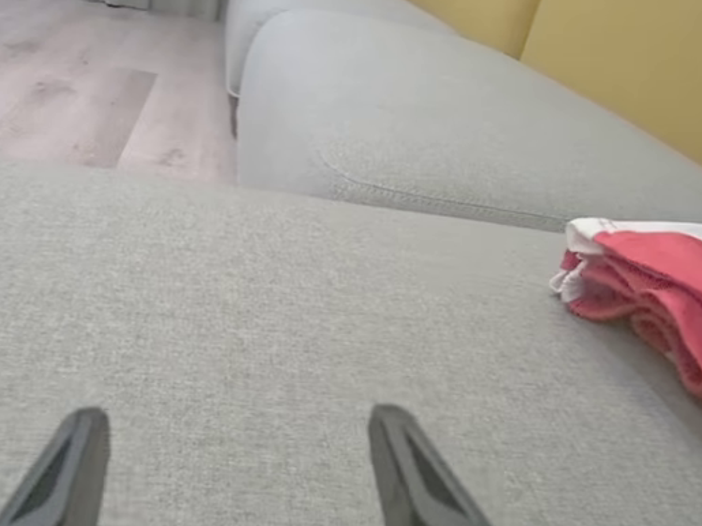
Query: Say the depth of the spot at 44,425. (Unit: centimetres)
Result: 18.6
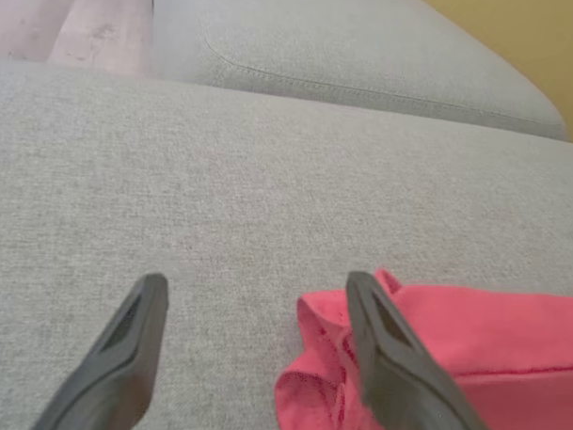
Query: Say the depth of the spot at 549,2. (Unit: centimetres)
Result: 82.0
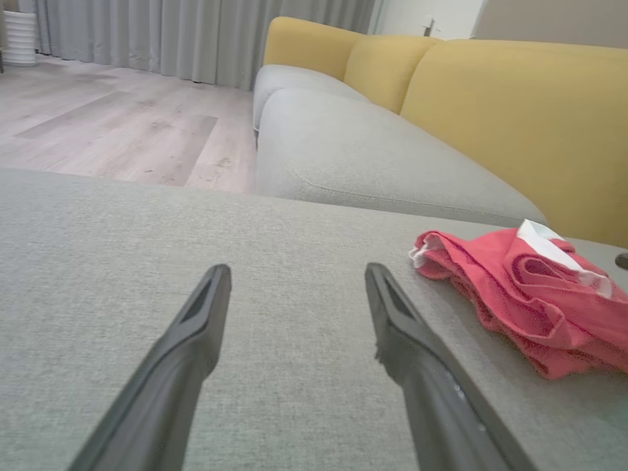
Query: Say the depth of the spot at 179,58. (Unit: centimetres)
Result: 327.7
